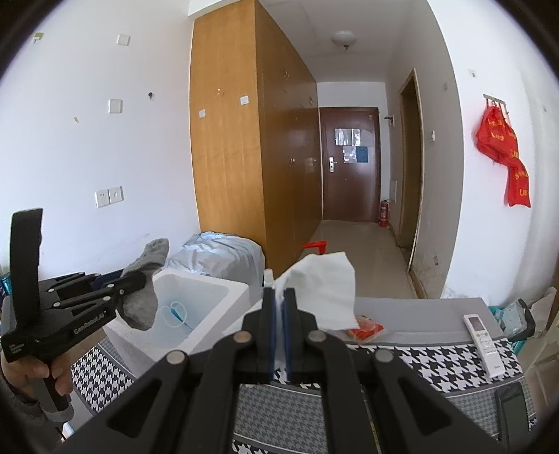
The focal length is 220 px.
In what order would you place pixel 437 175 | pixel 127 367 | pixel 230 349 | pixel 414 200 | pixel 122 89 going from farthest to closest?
pixel 414 200 → pixel 437 175 → pixel 122 89 → pixel 127 367 → pixel 230 349

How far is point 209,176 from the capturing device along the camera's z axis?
153.6 centimetres

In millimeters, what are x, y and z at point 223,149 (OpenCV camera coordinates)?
(-396, -551, 1437)

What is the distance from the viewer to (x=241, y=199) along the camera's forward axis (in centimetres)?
150.4

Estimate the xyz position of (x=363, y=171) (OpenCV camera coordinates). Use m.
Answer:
(1.431, -0.961, 3.425)

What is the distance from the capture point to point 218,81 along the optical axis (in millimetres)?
1281

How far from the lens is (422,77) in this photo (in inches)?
47.56

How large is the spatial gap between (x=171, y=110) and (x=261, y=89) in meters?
0.657

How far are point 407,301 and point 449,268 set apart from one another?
94.6 centimetres

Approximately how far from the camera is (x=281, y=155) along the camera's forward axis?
5.676 feet

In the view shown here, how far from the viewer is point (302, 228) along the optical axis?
2.537 metres

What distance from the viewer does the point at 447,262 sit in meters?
1.083

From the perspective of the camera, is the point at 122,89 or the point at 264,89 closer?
the point at 122,89

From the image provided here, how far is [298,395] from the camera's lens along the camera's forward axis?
0.860 feet

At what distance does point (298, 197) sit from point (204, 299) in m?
2.052

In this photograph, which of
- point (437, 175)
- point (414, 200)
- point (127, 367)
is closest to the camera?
point (127, 367)

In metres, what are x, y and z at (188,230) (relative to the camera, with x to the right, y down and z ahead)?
(-0.698, 0.021, 1.580)

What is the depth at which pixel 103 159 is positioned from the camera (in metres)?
0.847

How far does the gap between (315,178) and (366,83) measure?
2041mm

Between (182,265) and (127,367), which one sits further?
(182,265)

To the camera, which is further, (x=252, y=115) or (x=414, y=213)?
(x=414, y=213)

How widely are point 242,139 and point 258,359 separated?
4.824 ft

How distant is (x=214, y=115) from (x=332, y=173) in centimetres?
263.7
